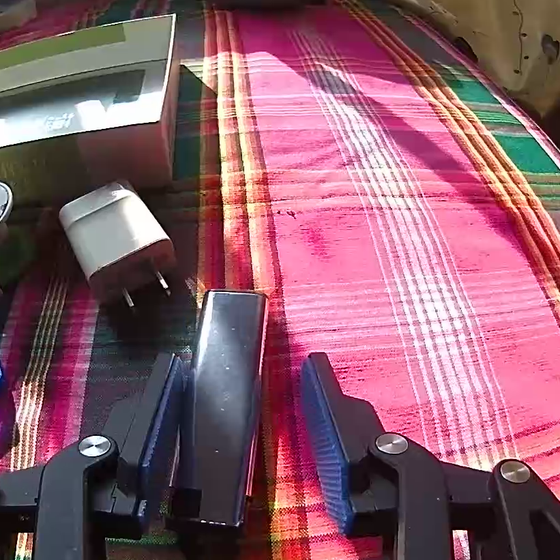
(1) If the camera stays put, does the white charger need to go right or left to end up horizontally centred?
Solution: right
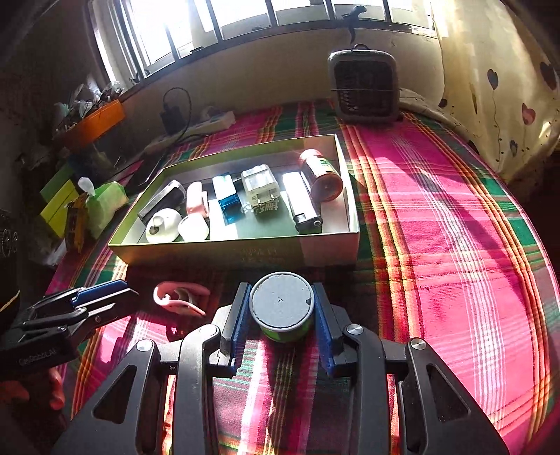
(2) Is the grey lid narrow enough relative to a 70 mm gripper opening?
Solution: Yes.
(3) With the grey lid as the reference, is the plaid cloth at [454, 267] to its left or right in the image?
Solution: right
